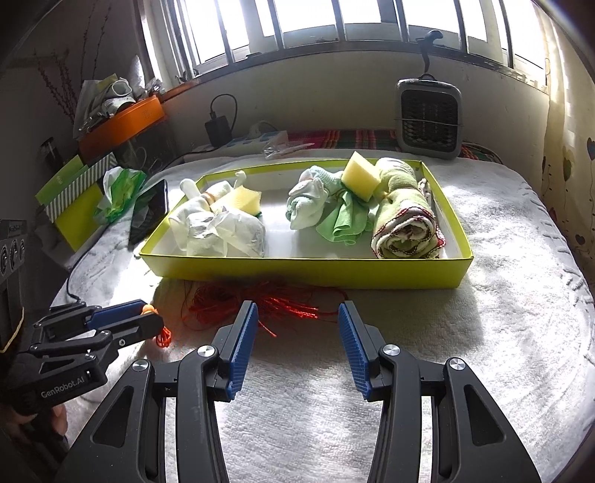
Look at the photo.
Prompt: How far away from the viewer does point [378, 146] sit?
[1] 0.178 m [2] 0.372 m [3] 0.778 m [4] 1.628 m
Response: [2]

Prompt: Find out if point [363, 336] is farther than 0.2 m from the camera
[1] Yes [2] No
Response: [2]

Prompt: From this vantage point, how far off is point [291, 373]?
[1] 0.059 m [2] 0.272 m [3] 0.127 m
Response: [3]

